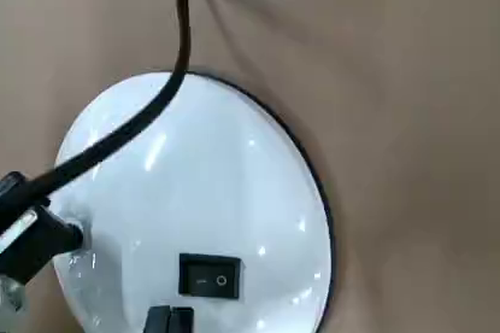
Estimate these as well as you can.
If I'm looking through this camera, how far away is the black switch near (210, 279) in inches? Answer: 7.1 inches
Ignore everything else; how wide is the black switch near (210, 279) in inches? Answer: 0.7 inches
